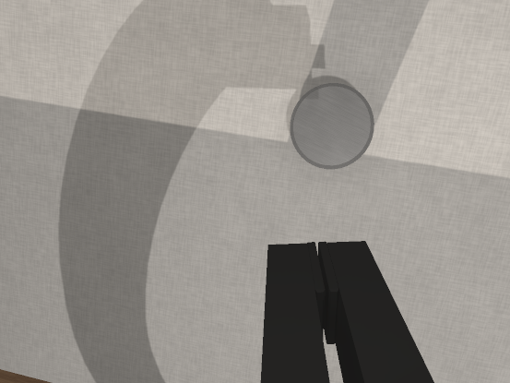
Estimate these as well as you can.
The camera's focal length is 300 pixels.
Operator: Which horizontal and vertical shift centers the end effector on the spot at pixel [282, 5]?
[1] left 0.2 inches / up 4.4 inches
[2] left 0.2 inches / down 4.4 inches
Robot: 1
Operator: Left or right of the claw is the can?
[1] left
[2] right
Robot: 2
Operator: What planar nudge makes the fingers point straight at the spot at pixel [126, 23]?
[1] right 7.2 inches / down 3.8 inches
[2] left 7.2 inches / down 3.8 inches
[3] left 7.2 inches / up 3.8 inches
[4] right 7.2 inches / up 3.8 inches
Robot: 3
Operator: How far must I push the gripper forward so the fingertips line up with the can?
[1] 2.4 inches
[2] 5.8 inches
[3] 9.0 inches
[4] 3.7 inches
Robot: 3
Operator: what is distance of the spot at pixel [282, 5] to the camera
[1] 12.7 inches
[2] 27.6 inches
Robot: 1
